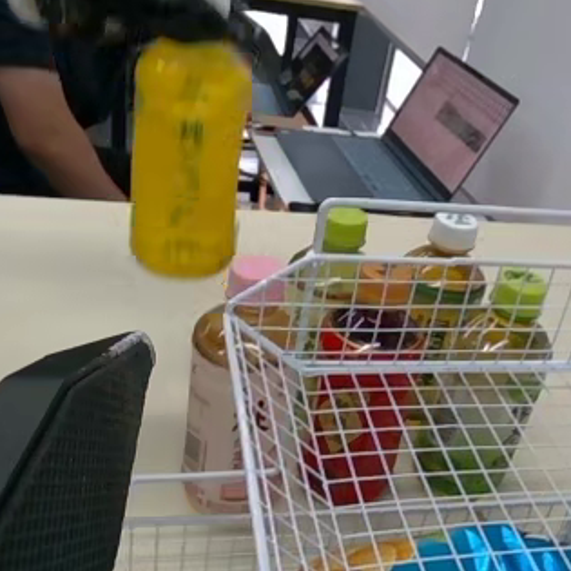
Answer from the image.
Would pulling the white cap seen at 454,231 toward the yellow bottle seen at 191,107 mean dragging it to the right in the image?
no

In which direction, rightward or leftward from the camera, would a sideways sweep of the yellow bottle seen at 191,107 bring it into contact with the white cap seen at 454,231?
rightward

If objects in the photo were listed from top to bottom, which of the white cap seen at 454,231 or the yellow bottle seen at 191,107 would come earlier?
the yellow bottle

